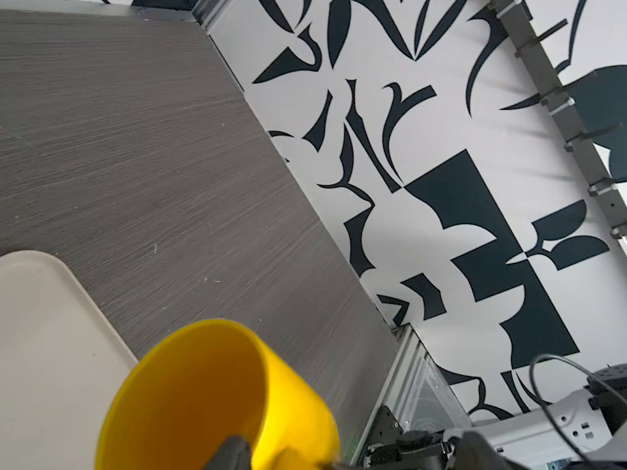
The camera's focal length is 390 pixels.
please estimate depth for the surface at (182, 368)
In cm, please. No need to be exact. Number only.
19
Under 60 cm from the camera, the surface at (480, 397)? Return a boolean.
False
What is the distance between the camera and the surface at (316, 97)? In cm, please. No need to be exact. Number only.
75
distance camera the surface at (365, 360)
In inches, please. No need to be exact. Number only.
28
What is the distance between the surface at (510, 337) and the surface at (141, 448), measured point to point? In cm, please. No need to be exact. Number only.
74
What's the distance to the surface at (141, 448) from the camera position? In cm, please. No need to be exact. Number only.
18
